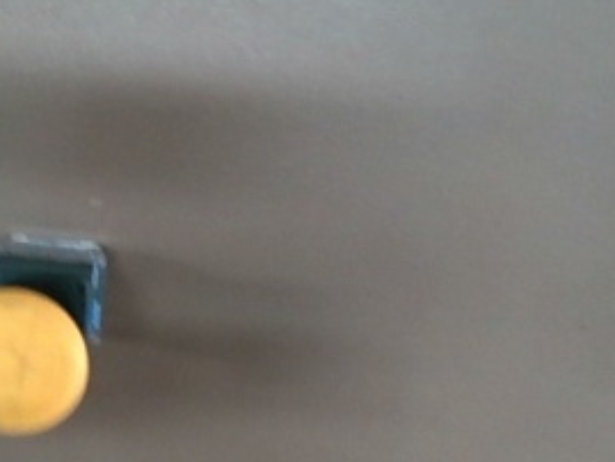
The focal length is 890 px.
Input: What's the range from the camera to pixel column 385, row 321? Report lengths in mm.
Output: 316 millimeters
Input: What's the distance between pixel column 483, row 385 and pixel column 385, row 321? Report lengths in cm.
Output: 4.4 centimeters
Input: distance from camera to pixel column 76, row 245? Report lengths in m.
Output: 0.293 meters
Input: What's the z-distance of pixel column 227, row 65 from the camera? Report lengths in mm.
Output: 289 millimeters
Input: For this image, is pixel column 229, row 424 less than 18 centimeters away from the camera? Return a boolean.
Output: false
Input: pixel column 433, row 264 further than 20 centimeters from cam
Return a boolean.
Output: true
